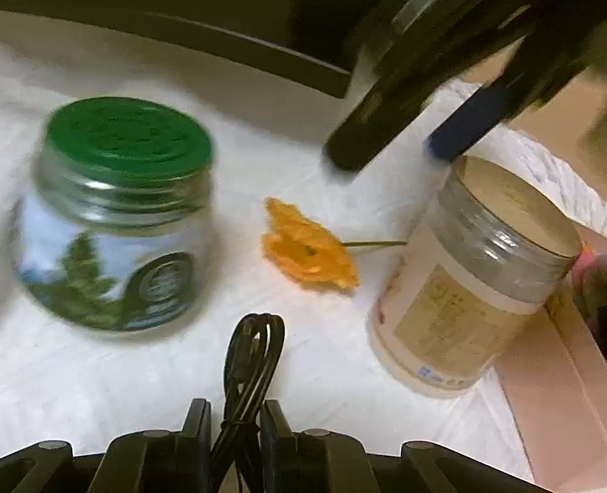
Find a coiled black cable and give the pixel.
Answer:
(246, 387)

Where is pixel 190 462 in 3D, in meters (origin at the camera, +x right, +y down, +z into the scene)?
(-0.023, 0.046, 0.092)

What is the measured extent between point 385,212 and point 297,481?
0.824ft

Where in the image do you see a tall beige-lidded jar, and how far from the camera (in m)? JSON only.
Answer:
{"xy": [471, 279], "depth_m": 0.188}

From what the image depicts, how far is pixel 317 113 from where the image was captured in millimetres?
330

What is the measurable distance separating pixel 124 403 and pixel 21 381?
1.57 inches

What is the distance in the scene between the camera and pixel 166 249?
150 millimetres

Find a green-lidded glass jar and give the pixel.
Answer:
(115, 216)

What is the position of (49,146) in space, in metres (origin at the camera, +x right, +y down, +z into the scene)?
(-0.078, -0.033, 0.131)

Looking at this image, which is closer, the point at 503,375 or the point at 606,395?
the point at 606,395

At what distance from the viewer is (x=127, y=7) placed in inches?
9.47

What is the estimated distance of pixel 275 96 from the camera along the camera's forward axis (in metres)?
0.321

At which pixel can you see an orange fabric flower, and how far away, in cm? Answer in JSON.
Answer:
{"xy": [309, 254], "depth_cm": 24.8}

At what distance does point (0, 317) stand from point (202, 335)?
8.6 centimetres

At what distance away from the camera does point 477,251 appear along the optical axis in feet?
0.603

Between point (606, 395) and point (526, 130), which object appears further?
point (526, 130)

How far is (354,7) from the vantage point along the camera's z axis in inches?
9.50

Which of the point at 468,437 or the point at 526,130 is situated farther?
the point at 526,130

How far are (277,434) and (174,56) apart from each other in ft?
0.917

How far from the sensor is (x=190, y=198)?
150 millimetres

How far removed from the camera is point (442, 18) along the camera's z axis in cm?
11.7
